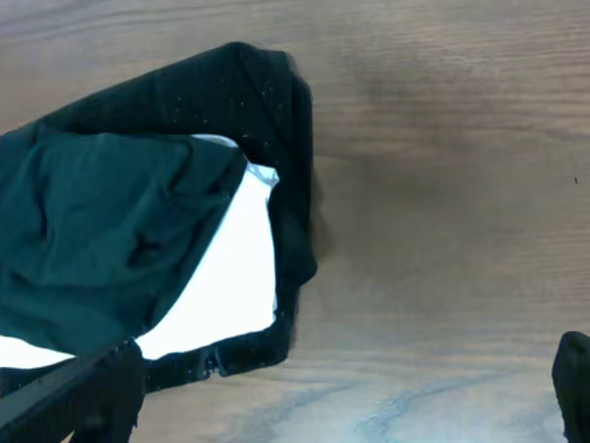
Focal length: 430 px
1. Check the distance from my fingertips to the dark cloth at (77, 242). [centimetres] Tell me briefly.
Estimated at 20.5 cm.
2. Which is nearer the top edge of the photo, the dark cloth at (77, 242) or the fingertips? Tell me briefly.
The dark cloth at (77, 242) is closer to the top edge than the fingertips.
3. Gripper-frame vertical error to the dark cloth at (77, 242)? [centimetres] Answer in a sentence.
It's 5.3 cm down in the gripper's frame.
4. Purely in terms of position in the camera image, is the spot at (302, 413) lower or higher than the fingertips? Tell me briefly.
The spot at (302, 413) is lower in the camera image.
